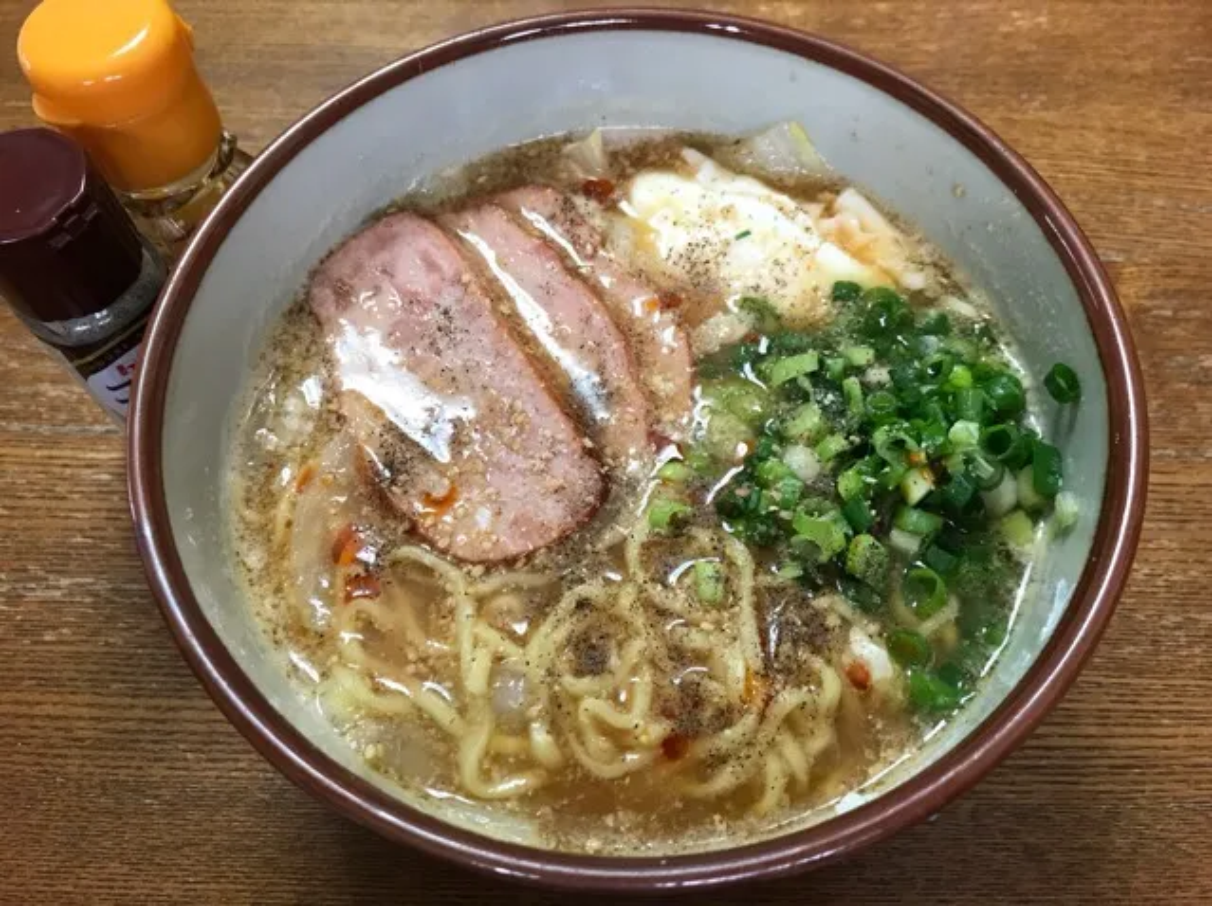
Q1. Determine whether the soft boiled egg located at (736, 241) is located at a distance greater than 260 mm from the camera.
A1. Yes

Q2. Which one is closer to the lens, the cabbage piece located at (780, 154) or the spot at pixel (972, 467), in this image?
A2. The spot at pixel (972, 467)

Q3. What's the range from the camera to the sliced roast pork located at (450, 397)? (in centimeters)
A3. 34.2 cm

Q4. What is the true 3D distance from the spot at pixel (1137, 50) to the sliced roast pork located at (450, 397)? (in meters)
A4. 0.193 m

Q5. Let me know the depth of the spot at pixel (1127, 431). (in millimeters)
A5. 300 mm

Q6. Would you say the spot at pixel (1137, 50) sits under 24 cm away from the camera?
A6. No

